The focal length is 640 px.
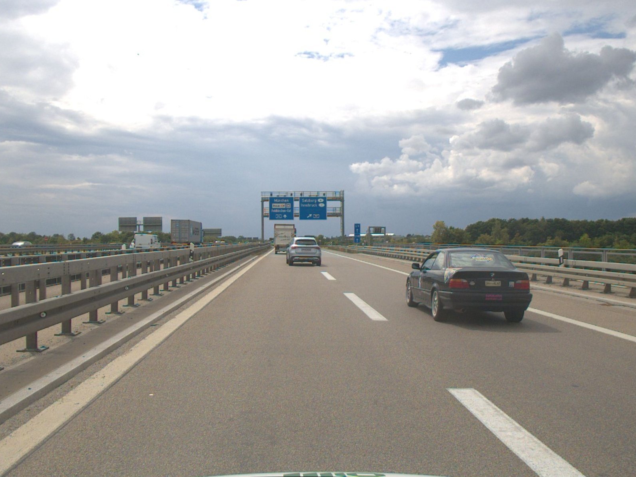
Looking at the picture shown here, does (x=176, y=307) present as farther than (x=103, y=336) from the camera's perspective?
Yes

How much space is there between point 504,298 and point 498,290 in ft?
0.52

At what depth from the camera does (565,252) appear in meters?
20.7

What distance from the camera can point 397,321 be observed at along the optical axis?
39.2 ft

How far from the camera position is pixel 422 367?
7.70 m

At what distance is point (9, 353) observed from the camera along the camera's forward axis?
7.80 m

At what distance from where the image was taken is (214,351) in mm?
8578

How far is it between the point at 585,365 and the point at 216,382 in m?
4.45

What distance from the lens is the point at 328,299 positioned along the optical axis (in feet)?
52.7

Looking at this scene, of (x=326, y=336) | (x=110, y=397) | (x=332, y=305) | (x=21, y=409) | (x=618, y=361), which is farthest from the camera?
(x=332, y=305)

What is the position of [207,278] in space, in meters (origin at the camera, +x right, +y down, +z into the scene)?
(-3.86, 1.32, 22.34)

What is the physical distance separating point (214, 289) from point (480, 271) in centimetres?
957

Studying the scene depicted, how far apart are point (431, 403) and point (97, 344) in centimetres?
469

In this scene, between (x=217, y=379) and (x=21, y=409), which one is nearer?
(x=21, y=409)

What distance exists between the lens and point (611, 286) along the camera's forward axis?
1815 cm

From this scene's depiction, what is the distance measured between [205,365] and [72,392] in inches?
70.1

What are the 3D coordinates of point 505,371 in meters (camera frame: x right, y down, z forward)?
(2.19, 1.47, 7.55)

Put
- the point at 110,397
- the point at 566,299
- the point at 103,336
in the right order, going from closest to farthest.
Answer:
the point at 110,397 < the point at 103,336 < the point at 566,299

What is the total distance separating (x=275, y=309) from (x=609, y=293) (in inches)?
370

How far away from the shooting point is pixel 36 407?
562 cm

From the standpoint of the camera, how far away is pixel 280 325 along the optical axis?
1094 cm

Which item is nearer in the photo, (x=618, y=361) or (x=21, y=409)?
(x=21, y=409)

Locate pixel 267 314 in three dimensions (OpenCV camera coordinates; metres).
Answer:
(-1.00, 1.44, 12.72)
